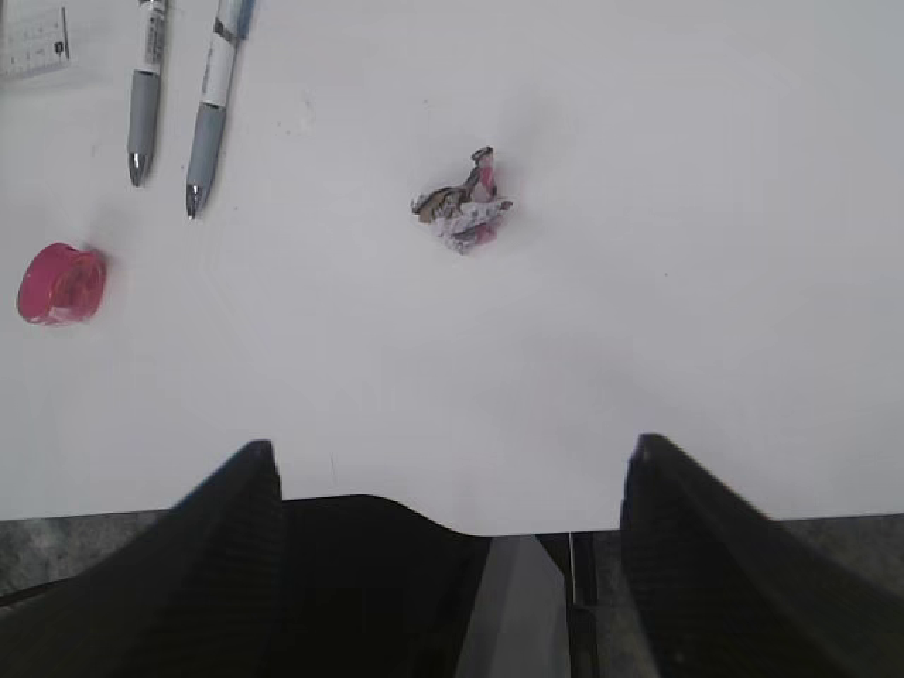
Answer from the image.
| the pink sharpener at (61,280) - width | 3.9 cm |
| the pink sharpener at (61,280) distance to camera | 33.6 cm |
